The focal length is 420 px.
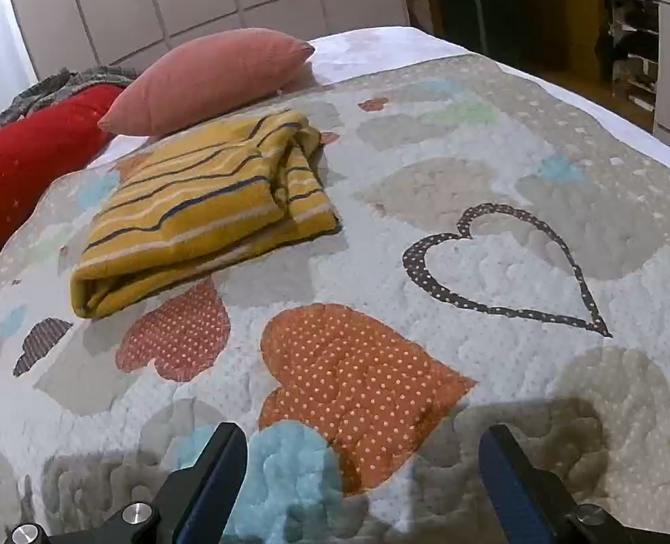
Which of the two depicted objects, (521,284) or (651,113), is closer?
(521,284)

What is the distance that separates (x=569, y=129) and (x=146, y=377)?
431 mm

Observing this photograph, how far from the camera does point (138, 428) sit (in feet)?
0.658

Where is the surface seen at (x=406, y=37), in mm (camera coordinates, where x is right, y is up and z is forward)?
(188, 671, 1035)

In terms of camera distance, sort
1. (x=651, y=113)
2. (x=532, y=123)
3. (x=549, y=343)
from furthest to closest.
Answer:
1. (x=651, y=113)
2. (x=532, y=123)
3. (x=549, y=343)

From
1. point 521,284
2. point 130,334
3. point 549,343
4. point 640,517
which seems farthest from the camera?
point 130,334

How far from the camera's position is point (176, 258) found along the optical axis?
0.278 metres

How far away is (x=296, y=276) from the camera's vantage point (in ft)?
0.894

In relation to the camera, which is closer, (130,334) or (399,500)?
(399,500)

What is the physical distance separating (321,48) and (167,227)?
1.033 meters

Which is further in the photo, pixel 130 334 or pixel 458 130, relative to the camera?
pixel 458 130

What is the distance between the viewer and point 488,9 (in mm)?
2576

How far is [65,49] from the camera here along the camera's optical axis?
5.778 ft

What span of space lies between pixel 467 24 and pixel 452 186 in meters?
3.103

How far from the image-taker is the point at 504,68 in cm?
59.3

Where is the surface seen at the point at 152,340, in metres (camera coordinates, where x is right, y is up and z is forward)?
(-0.120, -0.042, 0.252)

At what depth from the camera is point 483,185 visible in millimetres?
304

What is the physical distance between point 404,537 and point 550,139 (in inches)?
14.18

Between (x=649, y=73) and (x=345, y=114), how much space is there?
81.79 inches

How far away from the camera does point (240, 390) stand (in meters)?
0.207

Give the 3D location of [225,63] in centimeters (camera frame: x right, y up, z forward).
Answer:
(-19.8, 37.4, 66.1)

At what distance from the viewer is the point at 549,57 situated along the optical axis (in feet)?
7.911

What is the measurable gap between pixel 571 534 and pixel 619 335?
0.511 ft
